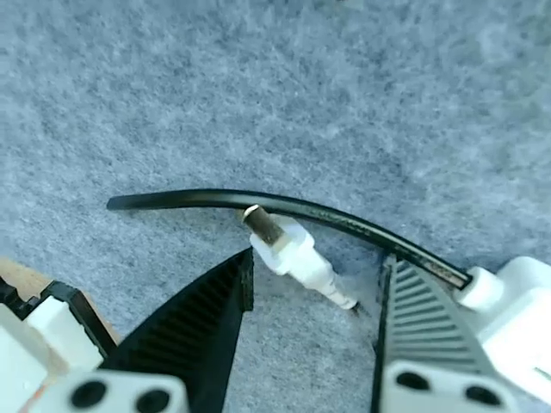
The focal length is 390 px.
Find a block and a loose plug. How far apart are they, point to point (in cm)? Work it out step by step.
Block: at (522, 301), depth ~ 10.6 cm
Loose plug: at (294, 249), depth ~ 12.3 cm
Gap in the image plane ~ 6.3 cm
Depth gap = 12.3 - 10.6 = 1.7 cm
Total distance = sqrt(gap in the image plane**2 + depth gap**2) = sqrt(6.3**2 + 1.7**2) = 6.5 cm
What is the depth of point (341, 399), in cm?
16.9
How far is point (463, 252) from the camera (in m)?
0.12
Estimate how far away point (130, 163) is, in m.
0.14
